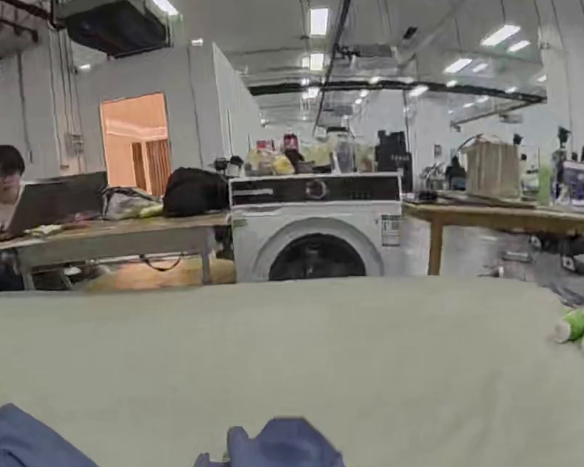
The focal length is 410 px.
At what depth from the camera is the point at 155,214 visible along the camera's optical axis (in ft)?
4.636

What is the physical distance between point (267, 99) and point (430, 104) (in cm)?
325.6

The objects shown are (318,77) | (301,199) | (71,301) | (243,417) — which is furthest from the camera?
(318,77)

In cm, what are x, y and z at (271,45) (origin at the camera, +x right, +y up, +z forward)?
(-22.9, 376.8, 781.7)

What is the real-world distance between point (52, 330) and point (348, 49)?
846.6cm

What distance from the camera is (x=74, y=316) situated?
32.60 inches

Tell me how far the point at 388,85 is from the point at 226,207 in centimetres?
782.8

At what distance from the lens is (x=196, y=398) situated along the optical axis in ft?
1.544

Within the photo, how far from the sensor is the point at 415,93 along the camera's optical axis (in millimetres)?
8087

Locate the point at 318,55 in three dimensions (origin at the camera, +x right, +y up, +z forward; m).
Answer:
(0.669, 3.591, 7.981)

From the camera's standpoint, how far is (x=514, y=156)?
1.353m

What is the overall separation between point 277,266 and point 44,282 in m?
1.008

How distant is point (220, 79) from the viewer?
20.400ft

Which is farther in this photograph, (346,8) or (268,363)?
(346,8)

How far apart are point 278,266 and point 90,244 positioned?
65.0 cm

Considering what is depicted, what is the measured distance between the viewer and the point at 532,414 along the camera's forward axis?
0.419 m

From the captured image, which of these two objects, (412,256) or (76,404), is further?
(412,256)

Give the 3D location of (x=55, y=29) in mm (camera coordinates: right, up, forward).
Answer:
(-3167, 3221, 4990)

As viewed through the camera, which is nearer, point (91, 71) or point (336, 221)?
point (336, 221)

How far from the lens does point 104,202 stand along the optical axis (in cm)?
150.1

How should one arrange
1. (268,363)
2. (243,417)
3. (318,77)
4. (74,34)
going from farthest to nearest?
1. (318,77)
2. (74,34)
3. (268,363)
4. (243,417)

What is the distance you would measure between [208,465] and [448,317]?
1.944ft

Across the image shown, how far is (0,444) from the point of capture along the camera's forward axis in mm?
321
